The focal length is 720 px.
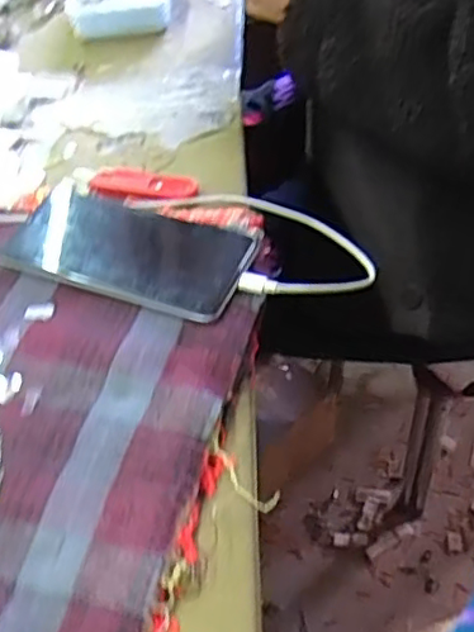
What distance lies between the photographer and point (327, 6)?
582 millimetres

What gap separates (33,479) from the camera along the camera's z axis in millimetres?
361

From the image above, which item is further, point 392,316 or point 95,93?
point 392,316

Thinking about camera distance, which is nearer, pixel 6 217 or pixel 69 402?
pixel 69 402

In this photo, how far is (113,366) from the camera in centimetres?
40.6

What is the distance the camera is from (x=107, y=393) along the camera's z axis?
1.293 ft

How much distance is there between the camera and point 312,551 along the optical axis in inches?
44.06

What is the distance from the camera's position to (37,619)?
312mm

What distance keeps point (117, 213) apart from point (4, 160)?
0.16m

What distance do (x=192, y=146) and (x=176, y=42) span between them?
198 mm

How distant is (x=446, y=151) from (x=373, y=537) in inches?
29.76

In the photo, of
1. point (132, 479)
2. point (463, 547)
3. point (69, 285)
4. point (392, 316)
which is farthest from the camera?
point (463, 547)

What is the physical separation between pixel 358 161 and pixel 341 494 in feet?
2.22

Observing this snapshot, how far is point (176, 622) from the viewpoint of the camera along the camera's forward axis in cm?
32.0

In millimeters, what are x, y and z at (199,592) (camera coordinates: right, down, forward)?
(-18, 129, 328)

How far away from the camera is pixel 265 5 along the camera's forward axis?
65.1 cm

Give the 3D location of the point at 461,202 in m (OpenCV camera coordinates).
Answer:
(0.176, -0.089, 0.575)

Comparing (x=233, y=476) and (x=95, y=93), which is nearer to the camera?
(x=233, y=476)

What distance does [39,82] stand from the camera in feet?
2.17

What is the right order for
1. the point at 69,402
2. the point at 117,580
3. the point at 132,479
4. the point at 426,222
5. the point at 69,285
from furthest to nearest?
1. the point at 426,222
2. the point at 69,285
3. the point at 69,402
4. the point at 132,479
5. the point at 117,580

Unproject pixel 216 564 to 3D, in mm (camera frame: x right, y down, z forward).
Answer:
(-10, 118, 335)

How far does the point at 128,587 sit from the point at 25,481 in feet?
0.27

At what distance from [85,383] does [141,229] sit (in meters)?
0.12
